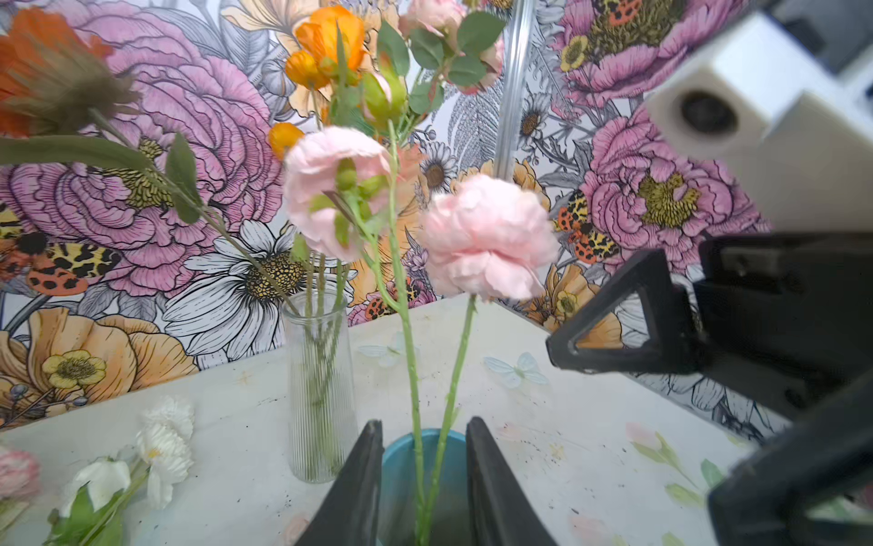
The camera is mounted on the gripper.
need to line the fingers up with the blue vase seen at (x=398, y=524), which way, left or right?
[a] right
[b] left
[b] left
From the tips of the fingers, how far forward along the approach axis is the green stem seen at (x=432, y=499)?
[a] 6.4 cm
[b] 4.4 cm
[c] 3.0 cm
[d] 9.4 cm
[c] 3.0 cm
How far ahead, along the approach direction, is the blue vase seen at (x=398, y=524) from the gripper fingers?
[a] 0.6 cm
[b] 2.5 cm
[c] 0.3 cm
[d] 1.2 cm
[b] 2.5 cm
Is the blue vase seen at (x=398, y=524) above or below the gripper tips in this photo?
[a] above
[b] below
[b] below
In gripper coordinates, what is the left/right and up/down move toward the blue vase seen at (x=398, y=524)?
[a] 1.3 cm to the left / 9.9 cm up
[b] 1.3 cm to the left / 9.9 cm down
[b] 1.3 cm to the left / 9.9 cm down
